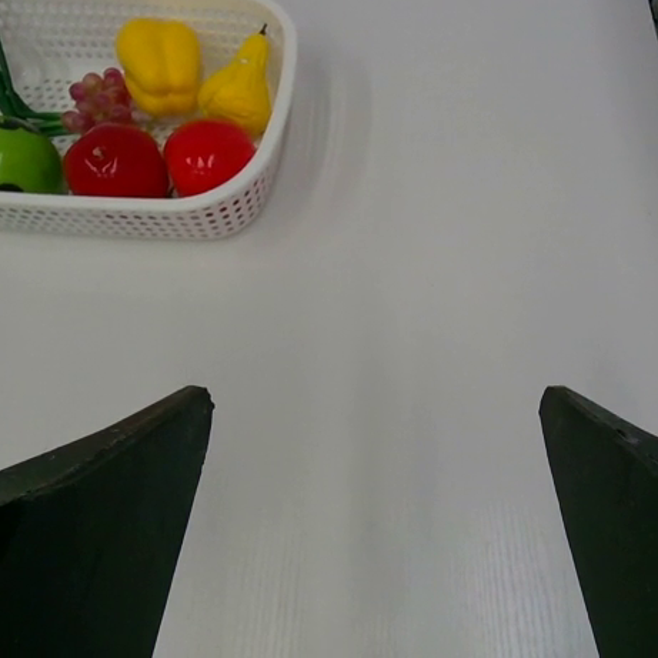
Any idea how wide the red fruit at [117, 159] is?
7.3 cm
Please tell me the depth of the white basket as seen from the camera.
53.7 cm
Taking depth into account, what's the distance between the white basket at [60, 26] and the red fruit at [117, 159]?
22.6 cm
